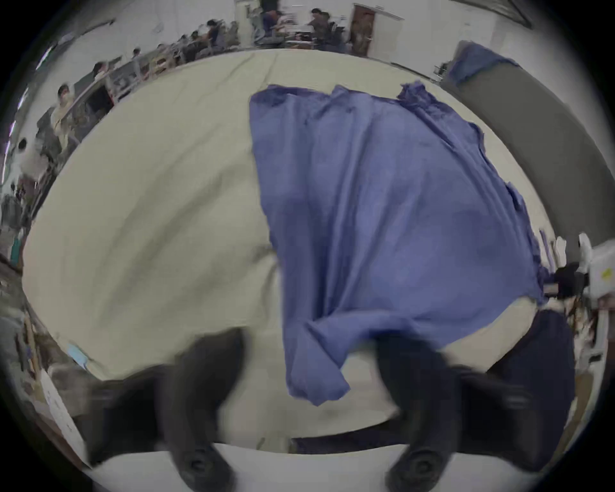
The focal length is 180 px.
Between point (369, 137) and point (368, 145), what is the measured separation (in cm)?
2.1

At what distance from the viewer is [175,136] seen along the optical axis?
188 mm

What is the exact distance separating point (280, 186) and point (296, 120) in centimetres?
12.2

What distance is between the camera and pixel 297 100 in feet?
0.770

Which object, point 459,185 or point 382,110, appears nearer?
point 459,185

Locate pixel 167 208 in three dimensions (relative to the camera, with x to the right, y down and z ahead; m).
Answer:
(-0.142, -0.039, 0.146)

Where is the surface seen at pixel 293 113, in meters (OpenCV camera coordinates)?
(-0.021, -0.188, 0.214)

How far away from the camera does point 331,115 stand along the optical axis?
22.3 centimetres

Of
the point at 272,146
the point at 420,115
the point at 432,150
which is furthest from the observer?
the point at 420,115

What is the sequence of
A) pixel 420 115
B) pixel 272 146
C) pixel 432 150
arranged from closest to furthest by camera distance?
pixel 272 146 → pixel 432 150 → pixel 420 115

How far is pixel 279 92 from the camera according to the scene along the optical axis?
9.77 inches

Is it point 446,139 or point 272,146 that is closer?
point 272,146

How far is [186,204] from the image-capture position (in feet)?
0.495

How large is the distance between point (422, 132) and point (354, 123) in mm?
138

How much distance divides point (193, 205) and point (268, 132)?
0.425ft

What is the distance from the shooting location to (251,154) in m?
0.184

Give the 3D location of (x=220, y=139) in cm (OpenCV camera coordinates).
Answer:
(-11.0, -13.6, 18.8)

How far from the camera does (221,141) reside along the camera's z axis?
0.613 feet

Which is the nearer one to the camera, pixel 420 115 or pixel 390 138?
pixel 390 138

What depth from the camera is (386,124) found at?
0.231 m

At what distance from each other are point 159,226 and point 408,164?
0.973ft

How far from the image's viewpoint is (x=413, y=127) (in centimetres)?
24.1

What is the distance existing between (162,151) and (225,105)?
0.438ft
